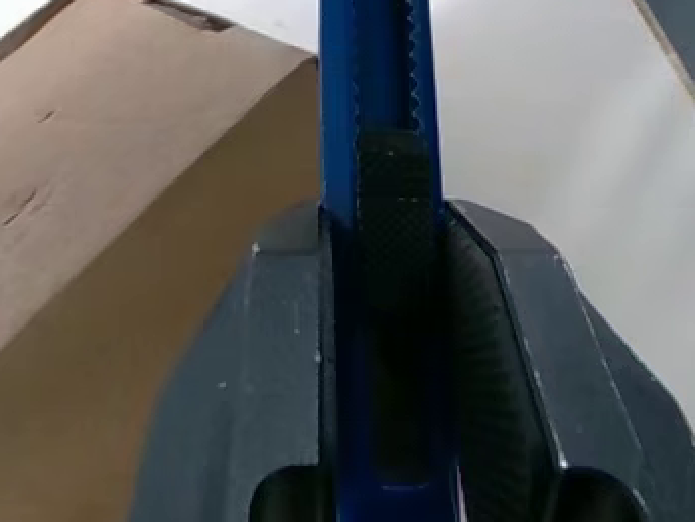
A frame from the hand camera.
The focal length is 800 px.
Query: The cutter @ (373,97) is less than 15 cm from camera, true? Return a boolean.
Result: True
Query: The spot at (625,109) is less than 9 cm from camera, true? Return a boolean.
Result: False
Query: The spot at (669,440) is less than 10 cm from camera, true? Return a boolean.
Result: True
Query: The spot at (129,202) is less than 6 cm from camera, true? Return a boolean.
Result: False
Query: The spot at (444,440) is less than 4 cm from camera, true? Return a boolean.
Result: False
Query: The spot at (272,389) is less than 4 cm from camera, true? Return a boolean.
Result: False
